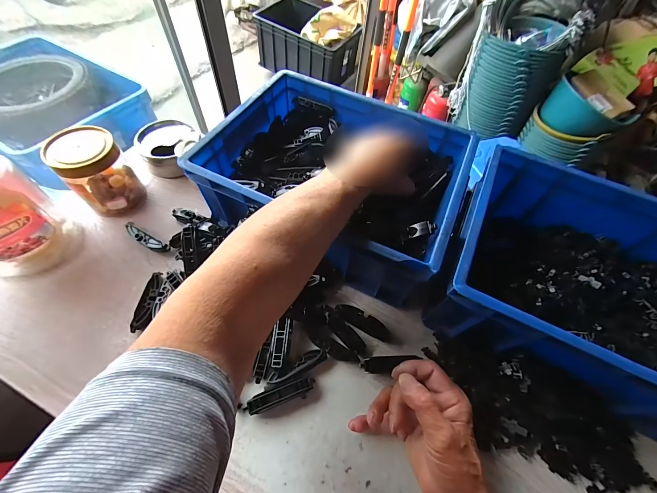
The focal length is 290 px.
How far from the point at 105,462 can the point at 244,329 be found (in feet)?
0.303

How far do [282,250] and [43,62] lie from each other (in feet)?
4.620

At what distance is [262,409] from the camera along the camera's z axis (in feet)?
1.062

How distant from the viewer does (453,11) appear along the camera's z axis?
4.010ft

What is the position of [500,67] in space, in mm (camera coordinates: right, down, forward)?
(655, -679, 1097)

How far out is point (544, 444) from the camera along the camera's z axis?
325mm

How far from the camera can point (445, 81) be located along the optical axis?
1335 millimetres

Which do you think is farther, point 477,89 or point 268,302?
point 477,89

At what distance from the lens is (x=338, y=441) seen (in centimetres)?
32.4

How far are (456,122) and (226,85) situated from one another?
103.8cm

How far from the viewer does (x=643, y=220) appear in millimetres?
383

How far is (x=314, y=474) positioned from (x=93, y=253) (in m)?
0.423

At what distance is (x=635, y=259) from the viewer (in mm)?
421

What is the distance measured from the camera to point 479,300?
0.951ft

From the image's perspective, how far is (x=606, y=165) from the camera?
1.375m

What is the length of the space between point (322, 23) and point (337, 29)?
95 mm

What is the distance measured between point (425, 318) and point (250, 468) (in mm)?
273

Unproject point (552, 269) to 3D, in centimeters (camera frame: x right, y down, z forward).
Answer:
(31.0, 3.2, 40.0)

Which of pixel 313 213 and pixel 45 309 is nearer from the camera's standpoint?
pixel 313 213

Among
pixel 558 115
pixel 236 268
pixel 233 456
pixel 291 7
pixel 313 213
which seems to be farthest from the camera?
pixel 291 7

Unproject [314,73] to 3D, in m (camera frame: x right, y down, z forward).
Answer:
(-0.091, -1.117, 1.866)

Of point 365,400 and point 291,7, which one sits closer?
point 365,400

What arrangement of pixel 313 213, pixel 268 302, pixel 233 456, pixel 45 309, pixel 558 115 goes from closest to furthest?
1. pixel 268 302
2. pixel 313 213
3. pixel 233 456
4. pixel 45 309
5. pixel 558 115
